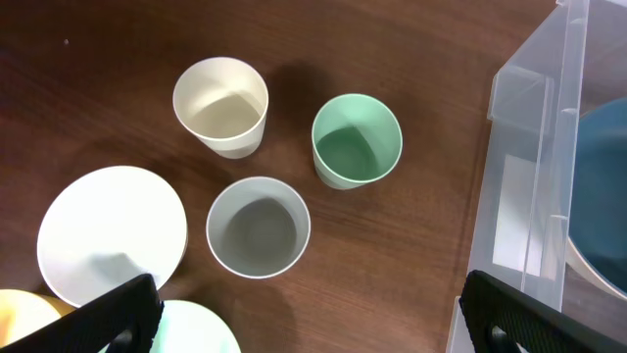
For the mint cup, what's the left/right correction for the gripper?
right: 4.3 cm
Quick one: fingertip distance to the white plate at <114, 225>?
29.0 cm
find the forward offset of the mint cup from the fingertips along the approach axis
24.6 cm
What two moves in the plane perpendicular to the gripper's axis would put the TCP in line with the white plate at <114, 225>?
left: 19.6 cm / down: 10.6 cm
